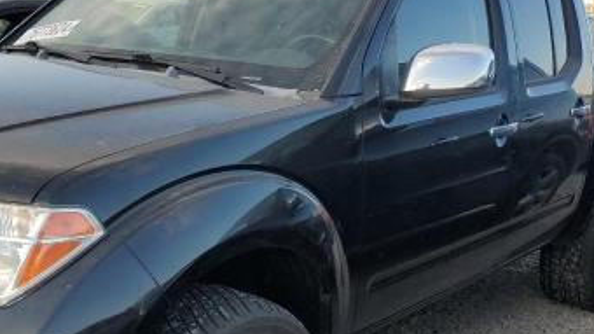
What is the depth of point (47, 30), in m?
3.398
